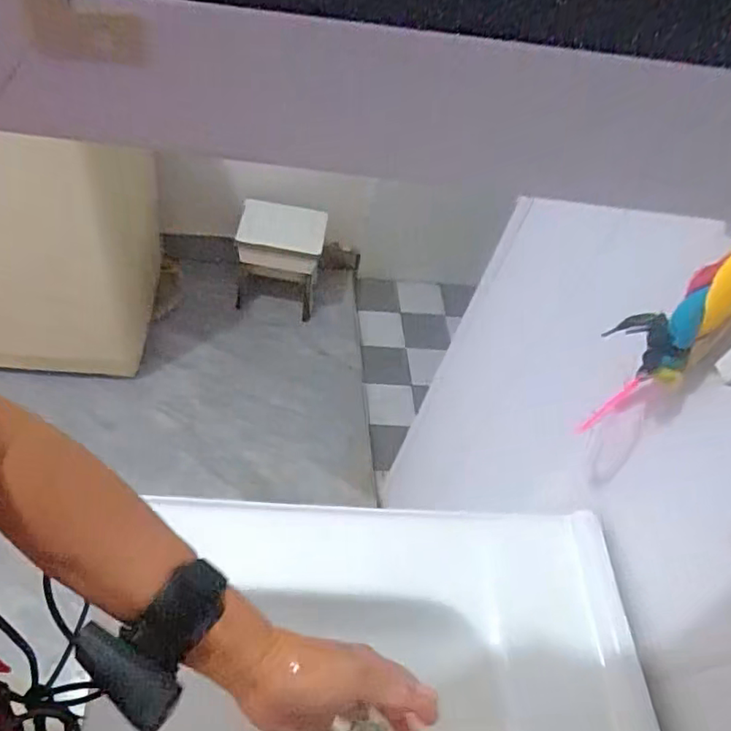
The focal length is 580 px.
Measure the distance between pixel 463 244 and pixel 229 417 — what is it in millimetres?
901

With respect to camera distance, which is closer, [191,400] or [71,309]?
[71,309]

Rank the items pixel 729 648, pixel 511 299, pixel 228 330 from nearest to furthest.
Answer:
pixel 729 648, pixel 511 299, pixel 228 330

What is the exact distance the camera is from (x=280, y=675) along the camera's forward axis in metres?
0.310

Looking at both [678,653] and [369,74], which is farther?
[678,653]

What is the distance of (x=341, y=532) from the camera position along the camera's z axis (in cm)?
55.6

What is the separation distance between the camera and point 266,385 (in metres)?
1.654

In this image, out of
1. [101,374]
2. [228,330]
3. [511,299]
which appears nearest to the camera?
[511,299]

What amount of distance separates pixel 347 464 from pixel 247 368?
0.420 metres

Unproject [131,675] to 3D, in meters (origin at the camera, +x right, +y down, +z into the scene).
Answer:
(-0.134, 0.177, 0.290)

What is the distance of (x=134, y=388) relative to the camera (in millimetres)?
1529

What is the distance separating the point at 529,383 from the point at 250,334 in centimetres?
86.8

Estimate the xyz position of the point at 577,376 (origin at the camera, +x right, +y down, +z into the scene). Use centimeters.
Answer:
(38.2, 3.1, 117.1)

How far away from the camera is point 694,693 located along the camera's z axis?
0.468m

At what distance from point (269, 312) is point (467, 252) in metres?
0.645

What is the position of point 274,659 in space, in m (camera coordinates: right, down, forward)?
(-0.054, 0.173, 0.313)

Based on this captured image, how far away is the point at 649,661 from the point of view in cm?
51.1

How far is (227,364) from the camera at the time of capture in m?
1.673

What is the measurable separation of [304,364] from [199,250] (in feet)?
1.580

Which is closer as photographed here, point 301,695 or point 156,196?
point 301,695

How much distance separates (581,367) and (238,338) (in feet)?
3.205

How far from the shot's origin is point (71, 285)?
1208 mm

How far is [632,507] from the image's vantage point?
0.586 metres
